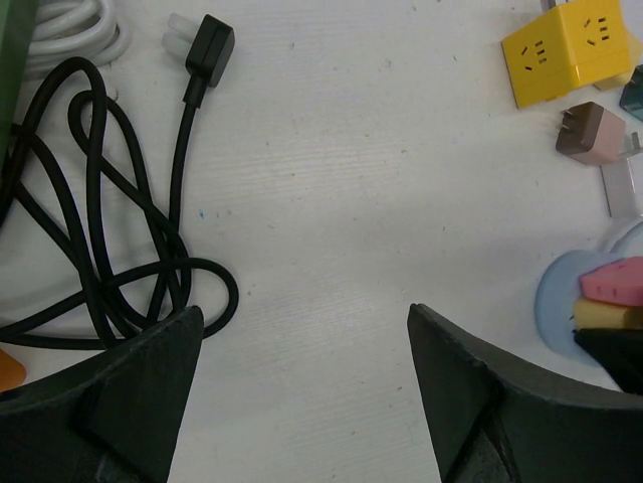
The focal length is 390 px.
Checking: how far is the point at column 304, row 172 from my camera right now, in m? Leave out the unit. 0.284
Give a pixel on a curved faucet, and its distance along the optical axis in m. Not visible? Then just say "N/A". N/A
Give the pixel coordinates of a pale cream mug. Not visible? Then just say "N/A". N/A
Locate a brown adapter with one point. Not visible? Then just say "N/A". column 594, row 131
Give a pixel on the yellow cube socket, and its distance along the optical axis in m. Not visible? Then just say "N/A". column 564, row 49, 0.276 m
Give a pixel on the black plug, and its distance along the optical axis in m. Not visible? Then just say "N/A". column 209, row 45, 0.230 m
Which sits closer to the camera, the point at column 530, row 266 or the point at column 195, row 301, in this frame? point at column 195, row 301
